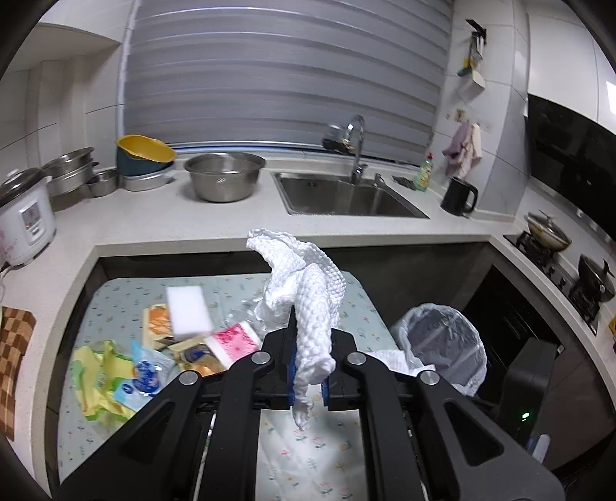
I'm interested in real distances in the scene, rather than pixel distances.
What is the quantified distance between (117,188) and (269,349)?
3.366 feet

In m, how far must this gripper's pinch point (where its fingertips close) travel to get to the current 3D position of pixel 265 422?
0.274

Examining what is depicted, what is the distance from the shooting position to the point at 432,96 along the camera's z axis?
3.431 feet

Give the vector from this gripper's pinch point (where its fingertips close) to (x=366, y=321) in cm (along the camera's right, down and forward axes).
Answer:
(12.3, 11.6, 34.6)

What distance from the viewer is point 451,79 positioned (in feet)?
3.041

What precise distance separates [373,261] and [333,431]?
1.821 ft

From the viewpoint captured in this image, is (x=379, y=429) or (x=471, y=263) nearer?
(x=379, y=429)

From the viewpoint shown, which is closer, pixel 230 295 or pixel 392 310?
pixel 230 295

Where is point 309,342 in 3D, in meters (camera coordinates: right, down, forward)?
(0.000, 0.035, 0.086)

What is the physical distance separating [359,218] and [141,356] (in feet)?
2.240

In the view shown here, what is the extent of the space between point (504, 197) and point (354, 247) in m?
1.087

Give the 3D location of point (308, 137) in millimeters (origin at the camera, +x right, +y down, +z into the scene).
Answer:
(1, -542, 1055)

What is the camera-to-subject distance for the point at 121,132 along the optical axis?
73.0cm

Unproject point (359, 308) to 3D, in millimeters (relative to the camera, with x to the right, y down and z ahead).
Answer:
(113, 129, 508)

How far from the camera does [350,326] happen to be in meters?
0.460

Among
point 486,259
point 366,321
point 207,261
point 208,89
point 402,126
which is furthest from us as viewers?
point 402,126

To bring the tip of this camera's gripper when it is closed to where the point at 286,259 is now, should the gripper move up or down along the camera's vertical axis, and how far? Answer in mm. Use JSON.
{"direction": "up", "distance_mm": 29}

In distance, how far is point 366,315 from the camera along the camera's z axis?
1.605 ft

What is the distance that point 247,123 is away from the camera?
36.68 inches

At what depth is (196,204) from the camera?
0.669 metres

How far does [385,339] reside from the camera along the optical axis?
1.437 ft

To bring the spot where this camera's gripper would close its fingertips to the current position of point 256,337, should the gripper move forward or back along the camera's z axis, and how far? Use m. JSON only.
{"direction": "forward", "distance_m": 0.243}

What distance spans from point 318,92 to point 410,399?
1.164 m

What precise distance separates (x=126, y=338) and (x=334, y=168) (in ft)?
3.578

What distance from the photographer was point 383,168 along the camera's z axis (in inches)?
47.65

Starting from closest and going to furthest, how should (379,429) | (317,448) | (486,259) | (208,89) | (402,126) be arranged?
(379,429) → (317,448) → (208,89) → (486,259) → (402,126)

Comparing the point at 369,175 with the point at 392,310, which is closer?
the point at 392,310
